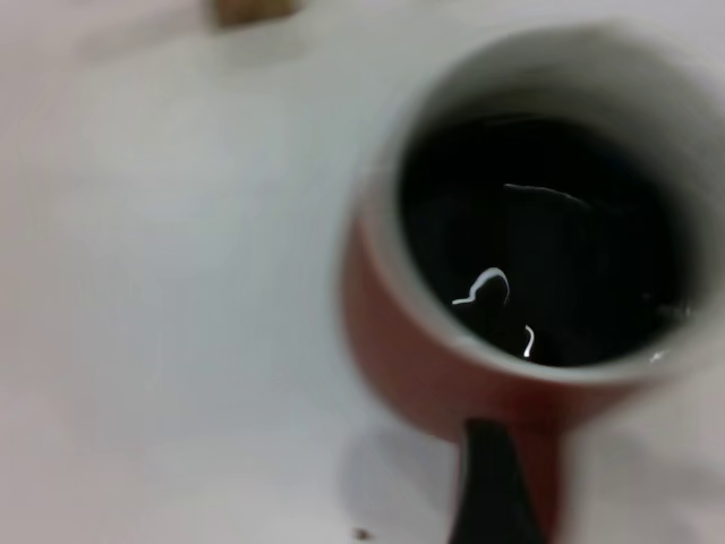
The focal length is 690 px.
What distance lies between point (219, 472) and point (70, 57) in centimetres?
17.1

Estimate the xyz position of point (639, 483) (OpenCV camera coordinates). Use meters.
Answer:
(0.088, 0.064, 0.216)

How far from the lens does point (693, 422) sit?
0.22 meters

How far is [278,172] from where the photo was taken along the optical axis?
0.842 ft

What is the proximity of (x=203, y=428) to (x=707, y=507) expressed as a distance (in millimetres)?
160

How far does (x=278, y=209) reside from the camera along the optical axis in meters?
0.25

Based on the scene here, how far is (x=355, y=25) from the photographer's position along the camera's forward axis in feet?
0.91

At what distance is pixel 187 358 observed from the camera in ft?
0.76

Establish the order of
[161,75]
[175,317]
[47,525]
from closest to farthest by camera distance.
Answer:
[47,525] → [175,317] → [161,75]

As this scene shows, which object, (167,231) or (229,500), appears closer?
(229,500)

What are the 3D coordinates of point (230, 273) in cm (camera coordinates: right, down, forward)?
(-4.4, -0.1, 24.3)

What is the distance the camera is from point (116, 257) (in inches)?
9.59

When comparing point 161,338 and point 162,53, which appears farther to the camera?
point 162,53

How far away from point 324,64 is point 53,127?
0.345 ft

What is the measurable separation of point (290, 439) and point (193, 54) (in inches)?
6.07

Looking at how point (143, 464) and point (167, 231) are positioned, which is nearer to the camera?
point (143, 464)

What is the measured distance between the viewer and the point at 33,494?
21.7 centimetres

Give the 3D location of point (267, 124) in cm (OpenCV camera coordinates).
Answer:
(-3.4, -5.9, 26.3)

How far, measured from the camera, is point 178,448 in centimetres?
22.0

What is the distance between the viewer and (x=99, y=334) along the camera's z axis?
23.4 cm

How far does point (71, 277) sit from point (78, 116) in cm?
6.5

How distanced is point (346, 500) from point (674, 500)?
0.333 feet

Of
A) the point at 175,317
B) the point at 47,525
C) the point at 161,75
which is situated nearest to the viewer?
the point at 47,525
